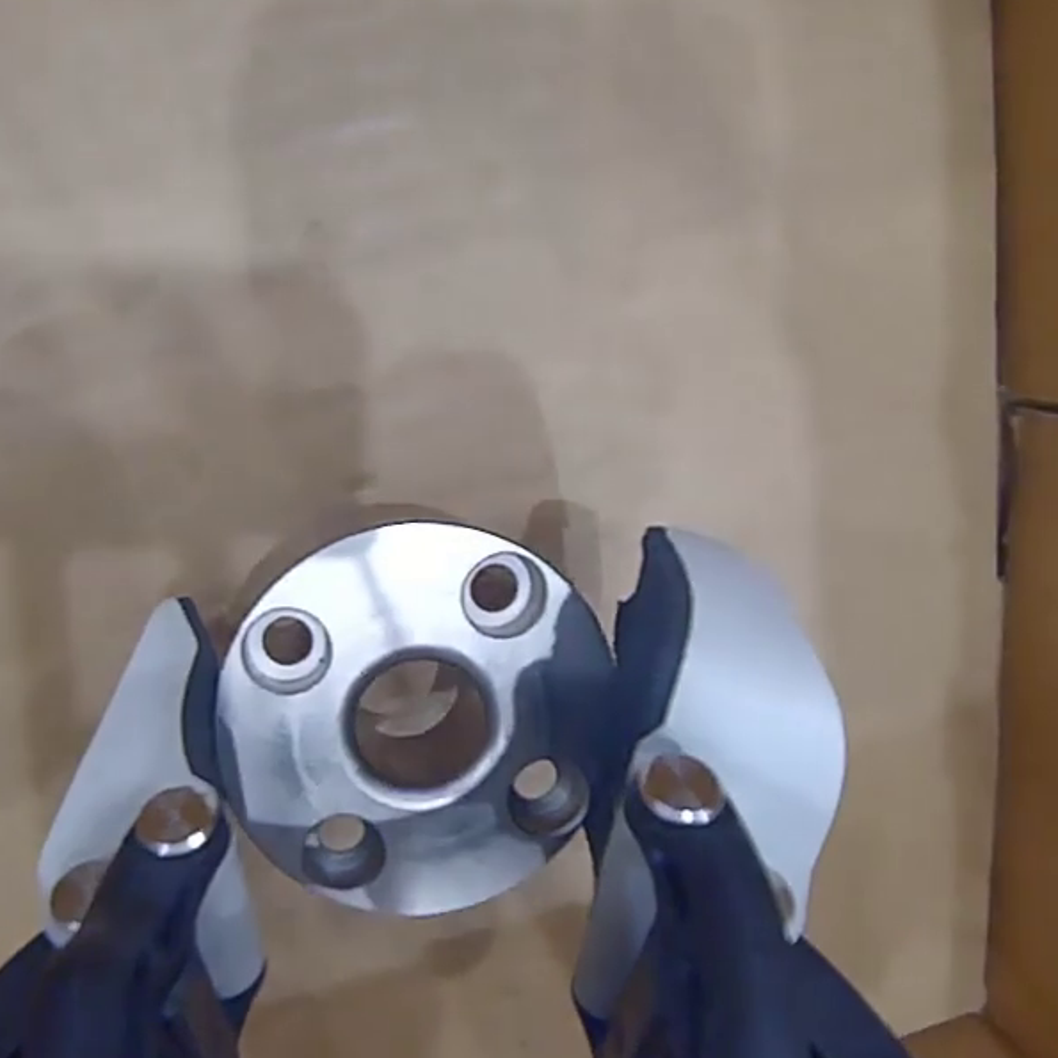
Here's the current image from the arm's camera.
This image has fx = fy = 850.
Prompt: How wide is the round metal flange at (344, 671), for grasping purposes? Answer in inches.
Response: 1.9 inches

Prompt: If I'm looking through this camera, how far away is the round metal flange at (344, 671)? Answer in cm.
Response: 10.7 centimeters

